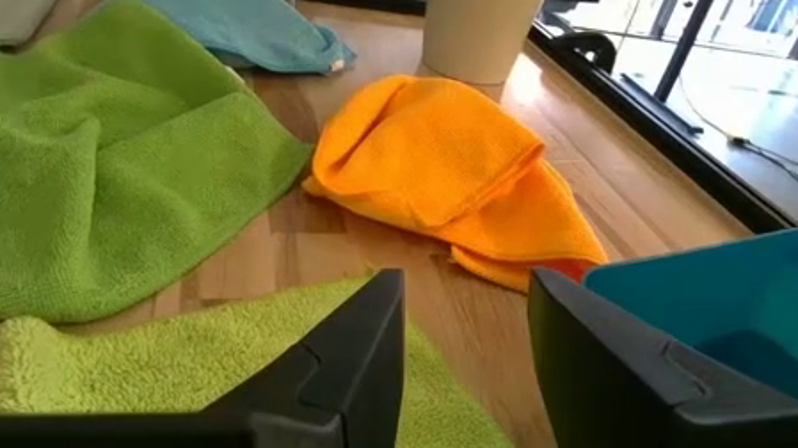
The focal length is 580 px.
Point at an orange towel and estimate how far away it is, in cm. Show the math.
Pixel: (430, 164)
Opposite edges: (337, 115), (596, 240)
Apparent span = sqrt((596 - 337)**2 + (240 - 115)**2) = 288 px
Real span ~ 18.2 cm
Distance = focal length * real span / apparent span = 580 * 18.2 / 288 = 36.7 cm
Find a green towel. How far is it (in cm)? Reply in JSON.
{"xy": [59, 168], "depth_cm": 28.8}
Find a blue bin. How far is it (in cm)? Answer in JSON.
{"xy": [774, 301], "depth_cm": 32.9}
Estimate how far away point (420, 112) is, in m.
0.391
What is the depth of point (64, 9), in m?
0.517
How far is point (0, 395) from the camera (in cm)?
19.0
